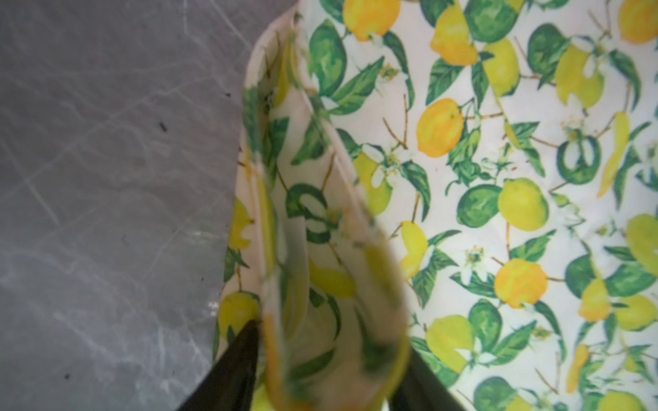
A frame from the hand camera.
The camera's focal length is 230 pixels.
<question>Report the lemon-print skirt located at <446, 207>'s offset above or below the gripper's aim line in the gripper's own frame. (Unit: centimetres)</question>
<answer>up 3.9 centimetres</answer>
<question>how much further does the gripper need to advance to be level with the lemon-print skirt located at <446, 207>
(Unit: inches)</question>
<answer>1.2 inches</answer>
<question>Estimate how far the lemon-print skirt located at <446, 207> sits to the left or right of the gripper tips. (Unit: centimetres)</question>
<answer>right 5.6 centimetres</answer>
